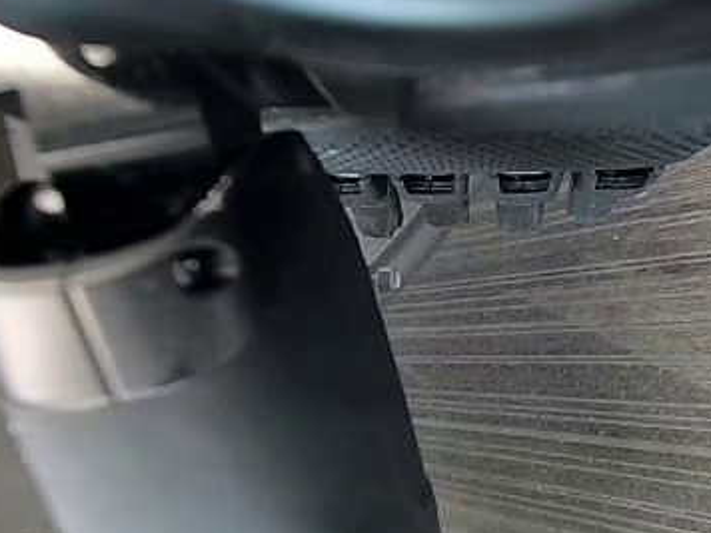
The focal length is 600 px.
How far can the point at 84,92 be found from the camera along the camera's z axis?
6.0 centimetres

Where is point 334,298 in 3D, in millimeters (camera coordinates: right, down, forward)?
(-2, 3, 64)

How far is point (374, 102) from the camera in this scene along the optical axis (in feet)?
0.21

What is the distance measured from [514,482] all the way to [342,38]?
92.3 centimetres

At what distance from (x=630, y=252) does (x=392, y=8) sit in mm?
711

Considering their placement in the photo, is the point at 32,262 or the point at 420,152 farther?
the point at 420,152

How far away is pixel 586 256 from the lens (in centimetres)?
73.4

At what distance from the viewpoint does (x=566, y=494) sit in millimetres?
798

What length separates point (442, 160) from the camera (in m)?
0.08

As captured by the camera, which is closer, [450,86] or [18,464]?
[450,86]

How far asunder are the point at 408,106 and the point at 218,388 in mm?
34

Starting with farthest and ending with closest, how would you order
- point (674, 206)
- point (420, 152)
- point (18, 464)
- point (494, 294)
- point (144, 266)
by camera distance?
1. point (494, 294)
2. point (674, 206)
3. point (18, 464)
4. point (420, 152)
5. point (144, 266)

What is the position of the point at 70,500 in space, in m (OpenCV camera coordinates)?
(-0.026, 0.022, 0.060)

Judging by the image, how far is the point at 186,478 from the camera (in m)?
0.06

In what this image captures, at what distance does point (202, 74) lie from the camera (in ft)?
0.20

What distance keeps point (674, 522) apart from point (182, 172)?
0.80 meters

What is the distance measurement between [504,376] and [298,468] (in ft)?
2.78

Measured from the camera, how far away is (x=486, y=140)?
0.07 m

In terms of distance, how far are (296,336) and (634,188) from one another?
73mm

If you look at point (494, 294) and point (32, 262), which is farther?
point (494, 294)

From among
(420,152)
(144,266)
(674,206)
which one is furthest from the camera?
(674,206)

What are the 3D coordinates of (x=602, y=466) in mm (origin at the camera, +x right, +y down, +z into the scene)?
(325, 266, 747)

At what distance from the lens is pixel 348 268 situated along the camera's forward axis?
0.07 metres
